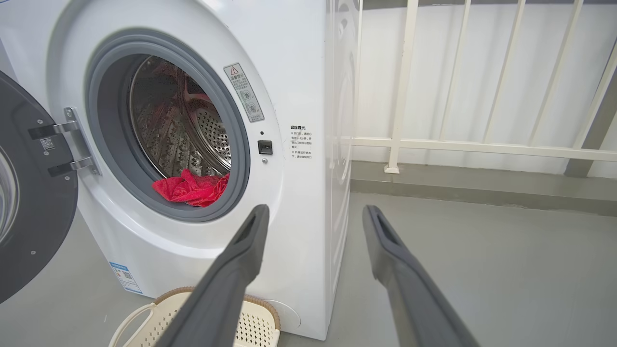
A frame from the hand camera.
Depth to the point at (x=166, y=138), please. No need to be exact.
Roughly 0.71 metres
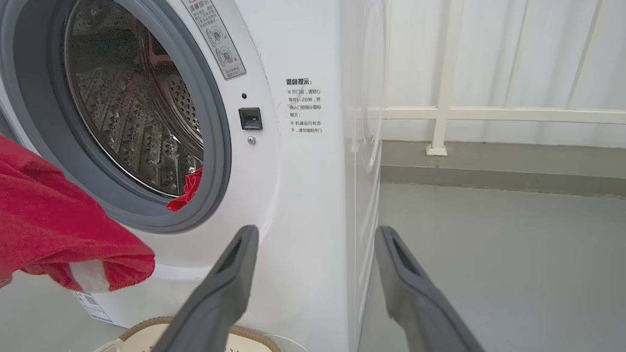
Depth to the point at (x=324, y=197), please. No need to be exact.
Roughly 0.30 metres
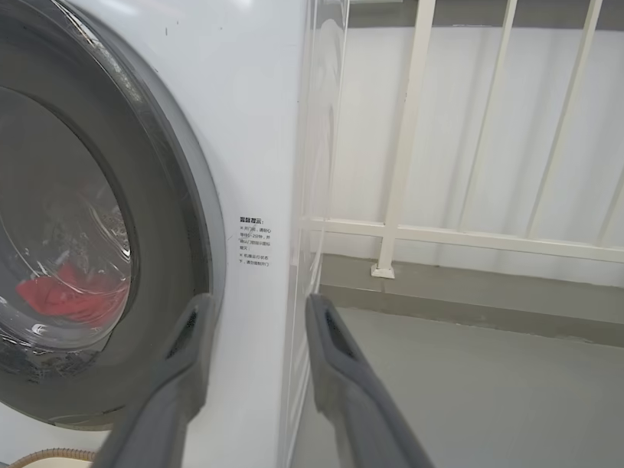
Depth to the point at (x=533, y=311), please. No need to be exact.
Roughly 1.19 metres
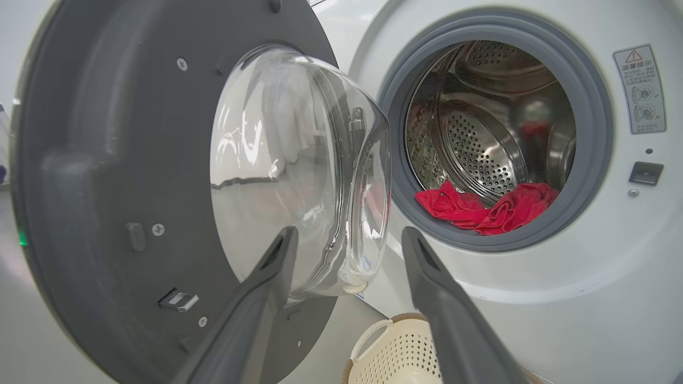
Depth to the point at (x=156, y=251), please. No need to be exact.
Roughly 0.15 metres
